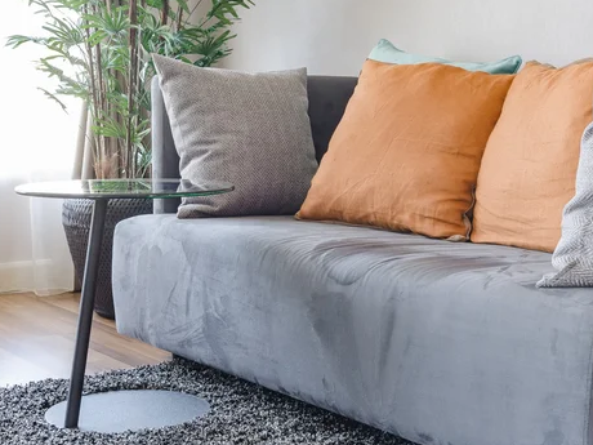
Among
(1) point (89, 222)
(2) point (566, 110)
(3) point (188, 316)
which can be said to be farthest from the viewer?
(1) point (89, 222)

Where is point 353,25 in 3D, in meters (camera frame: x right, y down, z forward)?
(0.20, -0.69, 3.55)

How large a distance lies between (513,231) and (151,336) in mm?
1044

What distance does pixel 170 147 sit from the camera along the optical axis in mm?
2928

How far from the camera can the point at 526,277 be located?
1.78 meters

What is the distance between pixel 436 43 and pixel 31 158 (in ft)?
5.67

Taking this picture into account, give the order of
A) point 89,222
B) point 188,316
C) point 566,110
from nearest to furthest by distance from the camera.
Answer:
point 566,110, point 188,316, point 89,222

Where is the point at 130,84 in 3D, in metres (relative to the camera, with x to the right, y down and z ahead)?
(-0.60, -0.50, 3.66)

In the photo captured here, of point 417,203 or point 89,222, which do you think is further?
point 89,222

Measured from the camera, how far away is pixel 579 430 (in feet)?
5.11

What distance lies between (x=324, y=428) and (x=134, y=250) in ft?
2.69

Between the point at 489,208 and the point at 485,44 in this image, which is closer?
the point at 489,208

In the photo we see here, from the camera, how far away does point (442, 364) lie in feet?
5.97

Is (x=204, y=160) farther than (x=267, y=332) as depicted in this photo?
Yes

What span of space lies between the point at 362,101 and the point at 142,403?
0.98 metres

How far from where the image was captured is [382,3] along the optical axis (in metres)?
3.41

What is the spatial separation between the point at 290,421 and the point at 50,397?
630 mm

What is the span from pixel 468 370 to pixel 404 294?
22cm

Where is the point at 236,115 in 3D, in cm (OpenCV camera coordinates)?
(-17, -30, 281)

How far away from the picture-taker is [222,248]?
7.99 ft

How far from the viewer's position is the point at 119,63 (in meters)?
3.72

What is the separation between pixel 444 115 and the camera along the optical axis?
99.9 inches

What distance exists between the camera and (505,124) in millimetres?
2367
